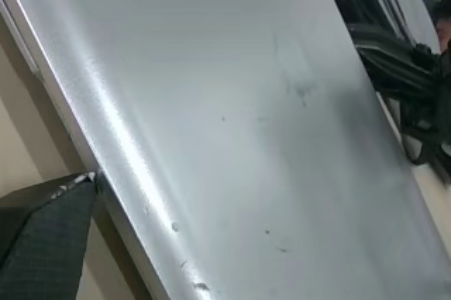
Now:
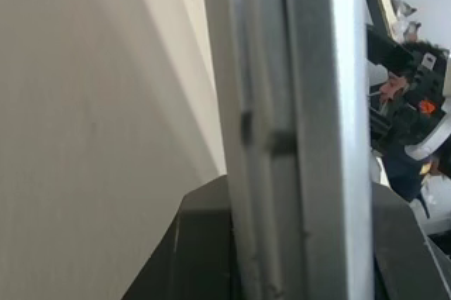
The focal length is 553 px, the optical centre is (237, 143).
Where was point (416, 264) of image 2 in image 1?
on the gripper
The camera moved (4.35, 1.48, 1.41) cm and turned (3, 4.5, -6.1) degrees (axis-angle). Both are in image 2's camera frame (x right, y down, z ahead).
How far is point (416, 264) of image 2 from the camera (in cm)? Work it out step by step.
In image 1: it moves with the camera, so can't triangulate
Estimated depth ≈ 6.7 cm
